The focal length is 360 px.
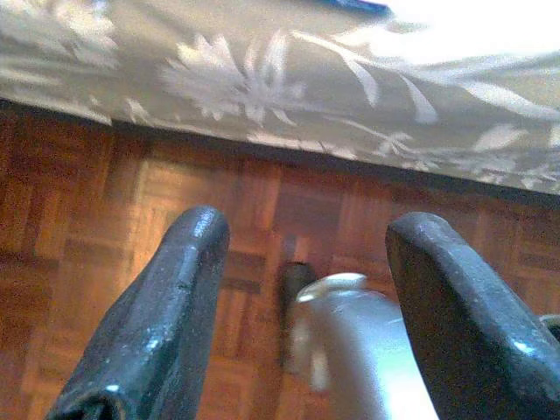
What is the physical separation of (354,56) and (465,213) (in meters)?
0.548

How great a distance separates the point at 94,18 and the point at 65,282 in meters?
0.570

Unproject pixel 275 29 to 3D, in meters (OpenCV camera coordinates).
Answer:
(-0.002, -0.139, 0.271)

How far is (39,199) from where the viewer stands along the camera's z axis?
27.57 inches

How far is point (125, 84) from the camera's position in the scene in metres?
0.365

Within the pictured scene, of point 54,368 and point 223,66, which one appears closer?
point 223,66

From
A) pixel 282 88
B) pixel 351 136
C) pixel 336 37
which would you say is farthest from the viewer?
pixel 351 136

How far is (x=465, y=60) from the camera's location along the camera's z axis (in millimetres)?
273

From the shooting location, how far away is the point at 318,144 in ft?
1.463

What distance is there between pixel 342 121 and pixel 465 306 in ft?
1.055

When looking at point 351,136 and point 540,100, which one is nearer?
point 540,100

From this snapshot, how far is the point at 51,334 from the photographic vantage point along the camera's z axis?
687 mm

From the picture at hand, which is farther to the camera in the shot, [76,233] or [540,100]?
[76,233]

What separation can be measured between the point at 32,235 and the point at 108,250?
153 millimetres

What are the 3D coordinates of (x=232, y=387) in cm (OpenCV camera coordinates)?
(-8.8, 35.1, 69.3)

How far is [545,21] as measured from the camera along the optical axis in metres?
0.267

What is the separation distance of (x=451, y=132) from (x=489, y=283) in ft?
1.076

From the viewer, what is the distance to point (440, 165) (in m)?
0.444

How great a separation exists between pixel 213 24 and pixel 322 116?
0.454 feet

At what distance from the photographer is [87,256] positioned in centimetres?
69.3

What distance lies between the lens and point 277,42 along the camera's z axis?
278 mm

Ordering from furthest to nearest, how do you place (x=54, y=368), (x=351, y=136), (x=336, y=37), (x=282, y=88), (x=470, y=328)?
(x=54, y=368)
(x=351, y=136)
(x=282, y=88)
(x=336, y=37)
(x=470, y=328)

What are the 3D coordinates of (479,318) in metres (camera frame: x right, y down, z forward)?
(0.035, 0.019, 0.060)
